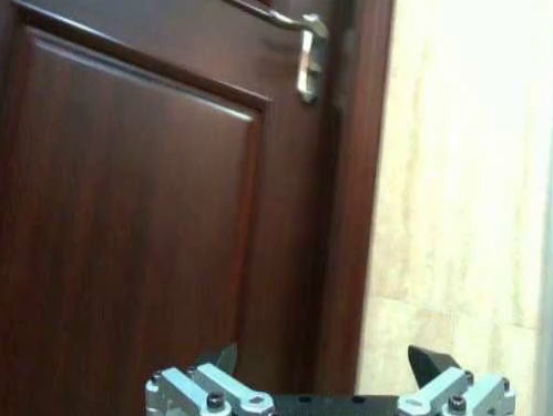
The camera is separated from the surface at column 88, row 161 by 69.8 centimetres.
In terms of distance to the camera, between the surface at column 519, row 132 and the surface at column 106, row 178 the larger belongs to the surface at column 519, row 132.
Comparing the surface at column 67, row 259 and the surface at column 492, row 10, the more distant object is the surface at column 492, row 10.
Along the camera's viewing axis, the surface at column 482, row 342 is 76.7 centimetres out.
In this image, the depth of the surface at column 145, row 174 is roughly 72.1 centimetres.
